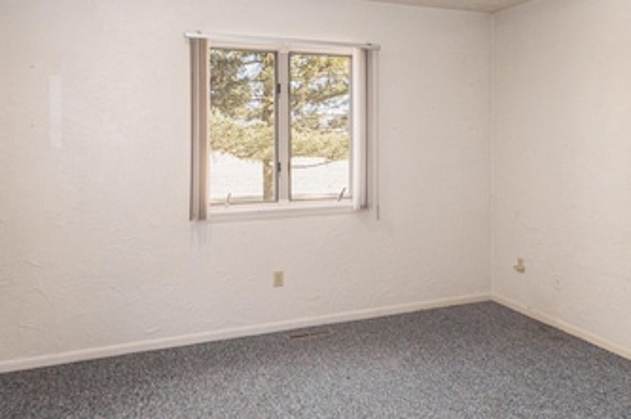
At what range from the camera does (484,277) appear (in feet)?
14.9

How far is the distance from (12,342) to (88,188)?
0.97 metres

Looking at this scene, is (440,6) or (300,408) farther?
(440,6)

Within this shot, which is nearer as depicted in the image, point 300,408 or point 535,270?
point 300,408

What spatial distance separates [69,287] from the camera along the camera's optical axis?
11.6 feet

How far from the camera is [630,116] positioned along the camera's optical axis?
10.5ft

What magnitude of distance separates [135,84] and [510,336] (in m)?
2.96

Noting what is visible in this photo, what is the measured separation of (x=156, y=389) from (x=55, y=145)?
1534 millimetres

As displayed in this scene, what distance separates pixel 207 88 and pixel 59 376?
1.89m

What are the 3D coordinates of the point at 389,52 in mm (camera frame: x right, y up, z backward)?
(564, 1195, -4068)

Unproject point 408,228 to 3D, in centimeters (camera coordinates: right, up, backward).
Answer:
(73, -14, -429)

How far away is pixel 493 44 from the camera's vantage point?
14.2 ft

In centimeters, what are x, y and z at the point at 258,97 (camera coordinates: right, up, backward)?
(-39, 80, -390)

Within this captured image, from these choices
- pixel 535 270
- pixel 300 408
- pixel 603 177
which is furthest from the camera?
pixel 535 270

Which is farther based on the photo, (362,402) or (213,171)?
(213,171)

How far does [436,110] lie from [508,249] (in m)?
1.24

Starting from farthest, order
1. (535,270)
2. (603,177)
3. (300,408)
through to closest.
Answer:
(535,270)
(603,177)
(300,408)

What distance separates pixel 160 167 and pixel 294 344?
1.44m

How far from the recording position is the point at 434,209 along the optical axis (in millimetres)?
4342

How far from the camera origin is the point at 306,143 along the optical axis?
4.06 metres

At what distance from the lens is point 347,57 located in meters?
4.13

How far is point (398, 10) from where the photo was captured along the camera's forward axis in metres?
4.06

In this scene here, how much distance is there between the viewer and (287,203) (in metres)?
4.03
